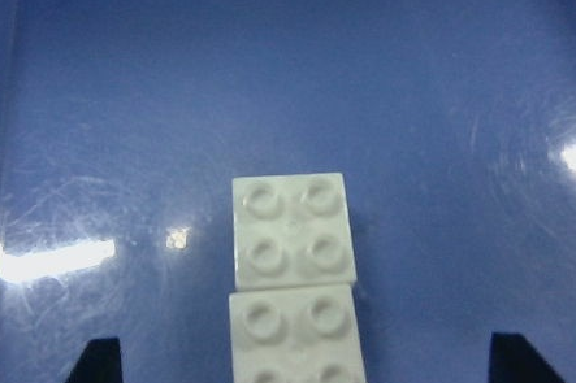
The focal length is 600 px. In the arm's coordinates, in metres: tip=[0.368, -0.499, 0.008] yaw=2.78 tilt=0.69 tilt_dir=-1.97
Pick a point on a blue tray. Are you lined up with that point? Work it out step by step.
Blue tray: pixel (432, 22)
Where the gripper would land if lowered straight down: (301, 349)
Error right in the image ≈ 0.056 m
Error up in the image ≈ 0.120 m
Image right, in the arm's axes = (cos(yaw), sin(yaw)) = (cos(2.78), sin(2.78)) = (-0.935, 0.354)
Image up, in the arm's axes = (-sin(yaw), cos(yaw)) = (-0.354, -0.935)
Move = error right · image right + error up · image up = 0.056 · (-0.935, 0.354) + 0.120 · (-0.354, -0.935) = (-0.095, -0.092) m
New position = tip + move = (0.368, -0.499) + (-0.095, -0.092) = (0.273, -0.591) m
Length of the move = √((-0.095)² + (-0.092)²) = 0.132 m
Lined up (within 0.02 m)? 0.132 ≥ 0.02, so no
